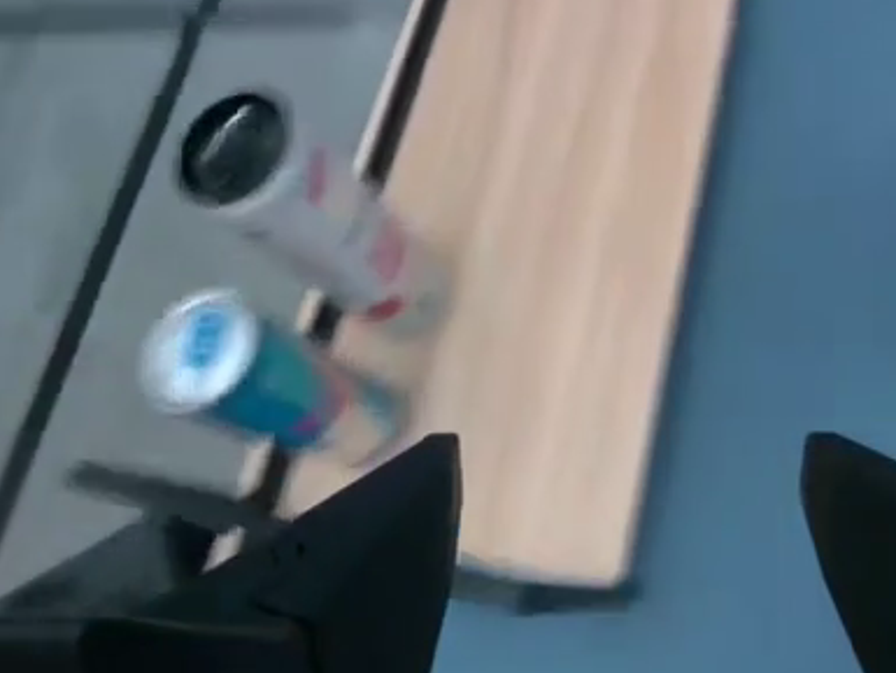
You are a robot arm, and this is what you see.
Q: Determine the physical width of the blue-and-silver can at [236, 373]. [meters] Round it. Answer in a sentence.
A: I'd say 0.05 metres.
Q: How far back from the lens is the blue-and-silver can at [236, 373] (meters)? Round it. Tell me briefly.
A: Maybe 0.30 metres.
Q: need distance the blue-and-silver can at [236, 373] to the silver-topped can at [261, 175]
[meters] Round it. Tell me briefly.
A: 0.08 metres or so.
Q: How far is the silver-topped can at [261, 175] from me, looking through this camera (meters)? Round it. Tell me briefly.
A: Roughly 0.30 metres from the viewpoint.
